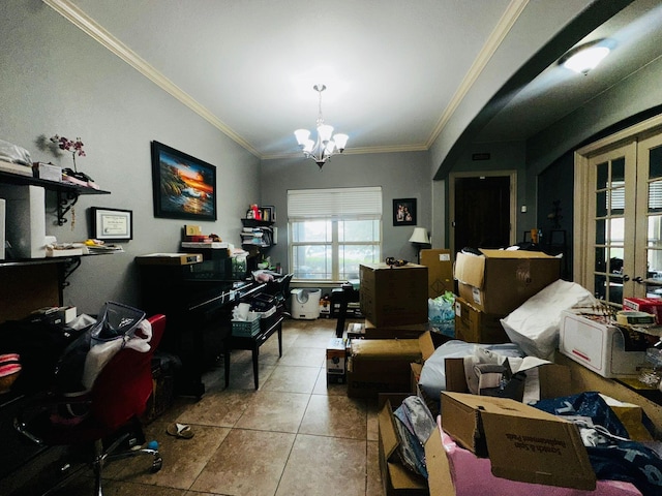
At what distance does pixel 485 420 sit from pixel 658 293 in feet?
10.3

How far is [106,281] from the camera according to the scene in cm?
201

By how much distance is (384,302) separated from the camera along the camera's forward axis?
2.32 m

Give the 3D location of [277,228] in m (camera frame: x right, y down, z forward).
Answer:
(-0.99, -0.35, 4.98)

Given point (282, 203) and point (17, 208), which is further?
point (282, 203)

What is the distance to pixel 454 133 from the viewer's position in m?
3.08

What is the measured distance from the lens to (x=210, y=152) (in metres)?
3.33

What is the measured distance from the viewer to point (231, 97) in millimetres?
2889

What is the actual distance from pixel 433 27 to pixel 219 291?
2.82 metres

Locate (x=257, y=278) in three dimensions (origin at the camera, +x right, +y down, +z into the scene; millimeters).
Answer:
(-976, 403, 3551)

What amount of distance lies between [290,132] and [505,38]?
2682 mm

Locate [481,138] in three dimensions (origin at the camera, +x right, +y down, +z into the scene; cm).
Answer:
(239, -174, 428)

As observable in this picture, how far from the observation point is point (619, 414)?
3.06 feet

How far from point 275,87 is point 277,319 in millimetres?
2401

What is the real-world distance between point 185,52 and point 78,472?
2.97 metres

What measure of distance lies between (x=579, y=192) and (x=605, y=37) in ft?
6.23

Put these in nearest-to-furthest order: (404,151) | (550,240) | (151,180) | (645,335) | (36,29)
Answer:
1. (645,335)
2. (36,29)
3. (151,180)
4. (550,240)
5. (404,151)

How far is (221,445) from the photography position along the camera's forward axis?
175cm

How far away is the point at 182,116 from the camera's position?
111 inches

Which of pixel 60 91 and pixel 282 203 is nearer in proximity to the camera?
pixel 60 91

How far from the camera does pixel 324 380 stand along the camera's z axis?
2525mm

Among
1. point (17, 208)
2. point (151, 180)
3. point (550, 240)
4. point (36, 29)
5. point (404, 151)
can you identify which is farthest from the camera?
point (404, 151)

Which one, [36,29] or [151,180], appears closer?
[36,29]
